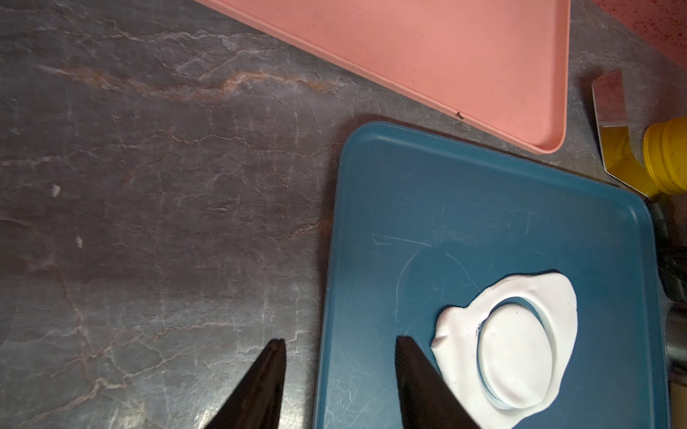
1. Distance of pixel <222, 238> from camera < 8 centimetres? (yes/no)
no
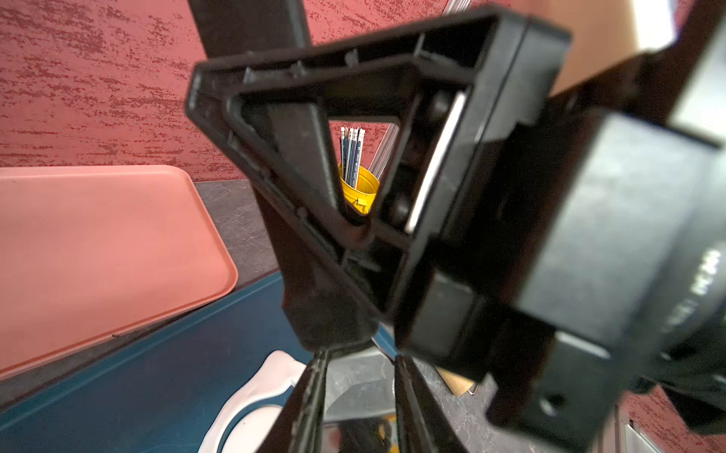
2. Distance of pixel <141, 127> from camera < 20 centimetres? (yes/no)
no
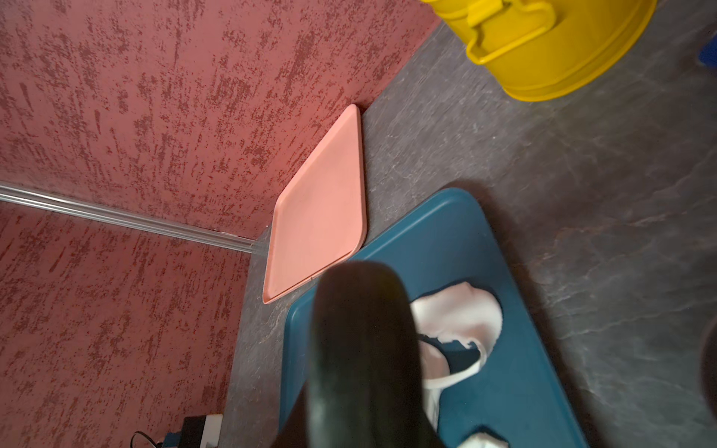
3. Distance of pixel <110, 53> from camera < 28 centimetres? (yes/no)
no
